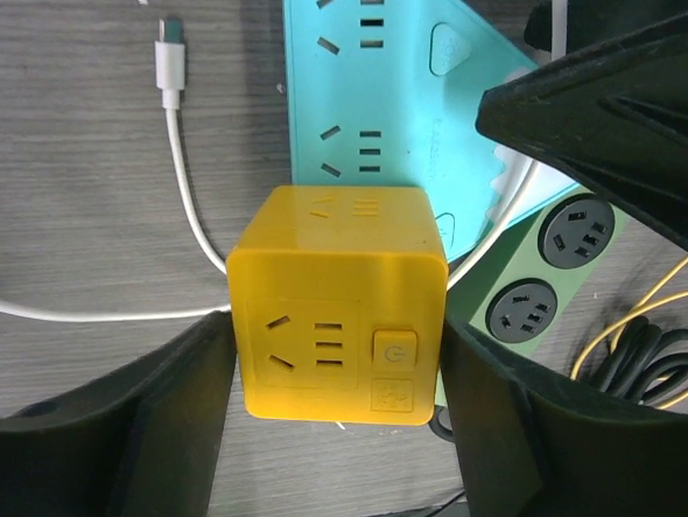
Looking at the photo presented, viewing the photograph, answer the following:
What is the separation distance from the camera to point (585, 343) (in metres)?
0.280

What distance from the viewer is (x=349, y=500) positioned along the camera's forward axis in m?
0.310

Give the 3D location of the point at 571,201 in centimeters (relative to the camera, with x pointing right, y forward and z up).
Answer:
(9.8, 19.6, 2.5)

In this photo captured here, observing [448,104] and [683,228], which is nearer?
[683,228]

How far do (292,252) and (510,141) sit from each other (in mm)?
74

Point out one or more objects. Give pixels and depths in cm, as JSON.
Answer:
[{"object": "yellow cube", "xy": [337, 302], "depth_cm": 12.2}]

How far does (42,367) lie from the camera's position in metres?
0.223

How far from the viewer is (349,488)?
304mm

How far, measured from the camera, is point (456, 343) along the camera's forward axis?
4.79 inches

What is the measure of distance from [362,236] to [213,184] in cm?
9.7

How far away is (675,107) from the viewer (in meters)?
0.108

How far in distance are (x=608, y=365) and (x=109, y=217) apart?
280mm

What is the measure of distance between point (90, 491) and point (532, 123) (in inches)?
5.17

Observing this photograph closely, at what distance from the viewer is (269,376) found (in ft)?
0.437

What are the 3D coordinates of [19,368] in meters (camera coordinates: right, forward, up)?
(-0.158, 0.221, -0.053)

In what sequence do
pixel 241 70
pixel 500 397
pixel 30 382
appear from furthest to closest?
pixel 30 382, pixel 241 70, pixel 500 397

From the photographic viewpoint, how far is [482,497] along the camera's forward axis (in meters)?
0.100

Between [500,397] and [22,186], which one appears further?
[22,186]
